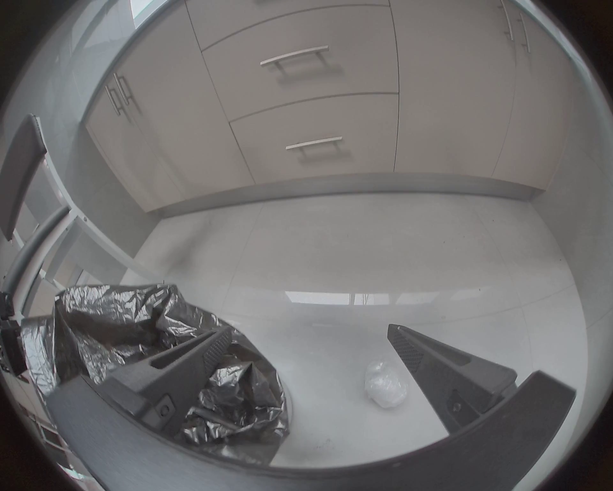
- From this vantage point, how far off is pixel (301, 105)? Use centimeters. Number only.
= 33.4
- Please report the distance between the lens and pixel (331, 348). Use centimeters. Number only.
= 29.4
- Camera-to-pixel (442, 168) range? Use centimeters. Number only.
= 38.8
